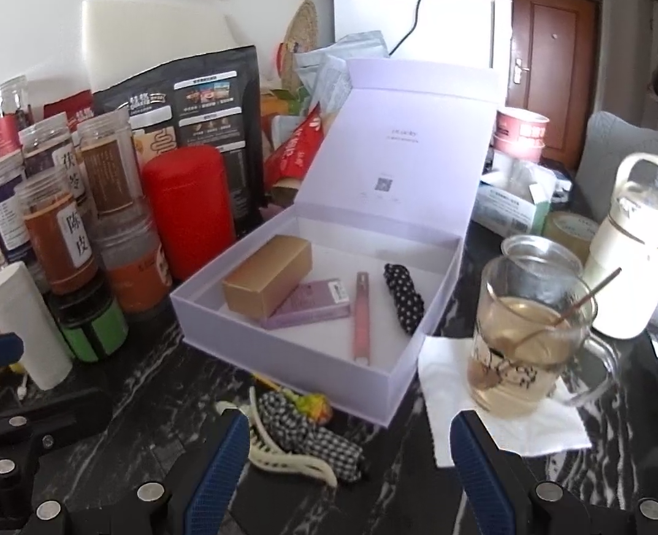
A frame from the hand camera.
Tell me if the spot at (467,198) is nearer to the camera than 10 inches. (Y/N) N
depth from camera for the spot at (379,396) It's about 10.0 inches away.
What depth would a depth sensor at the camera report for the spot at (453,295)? The spot at (453,295) sits about 15.9 inches away.
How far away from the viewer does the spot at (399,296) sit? Its depth is about 14.6 inches.
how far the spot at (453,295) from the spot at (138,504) 15.2 inches or so.
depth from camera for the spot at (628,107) Depth: 83.4 inches.
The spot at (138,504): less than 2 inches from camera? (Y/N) N
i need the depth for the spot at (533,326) Depth: 8.0 inches.
